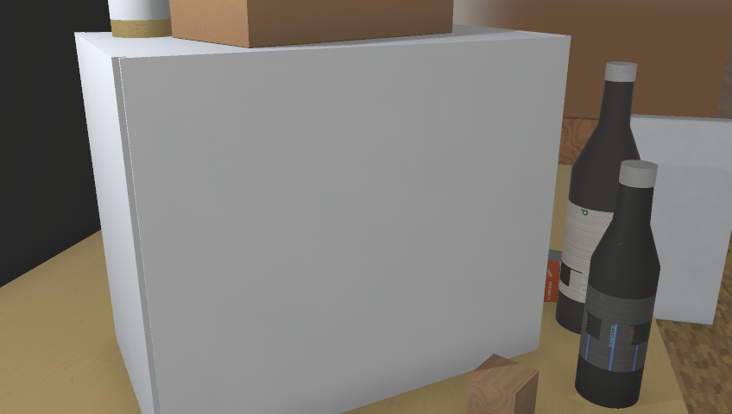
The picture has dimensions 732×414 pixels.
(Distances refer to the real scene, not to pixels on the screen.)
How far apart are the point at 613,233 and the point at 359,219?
0.23 m

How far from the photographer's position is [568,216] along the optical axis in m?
0.73

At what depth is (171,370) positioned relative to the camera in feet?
1.69

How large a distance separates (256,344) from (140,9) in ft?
1.00

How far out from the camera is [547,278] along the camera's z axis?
81.3 centimetres

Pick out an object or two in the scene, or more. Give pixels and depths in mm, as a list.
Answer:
- bottle [621, 296]: 584 mm

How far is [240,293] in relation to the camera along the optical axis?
1.721 ft

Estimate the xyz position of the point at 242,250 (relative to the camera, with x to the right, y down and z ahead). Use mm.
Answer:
(-97, 34, 514)

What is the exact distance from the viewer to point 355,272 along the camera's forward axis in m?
0.57

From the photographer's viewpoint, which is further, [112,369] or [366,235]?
[112,369]

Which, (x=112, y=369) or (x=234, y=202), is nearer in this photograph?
(x=234, y=202)

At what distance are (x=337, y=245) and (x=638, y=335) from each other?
0.29m

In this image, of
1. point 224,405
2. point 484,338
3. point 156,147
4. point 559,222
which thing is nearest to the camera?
point 156,147

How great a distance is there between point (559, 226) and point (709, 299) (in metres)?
1.30

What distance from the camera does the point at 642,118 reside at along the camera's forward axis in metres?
1.96

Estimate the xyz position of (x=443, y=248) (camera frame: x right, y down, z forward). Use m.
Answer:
(0.072, 0.039, 0.612)

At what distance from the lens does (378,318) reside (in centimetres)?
60.0

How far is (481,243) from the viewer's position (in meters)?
0.63
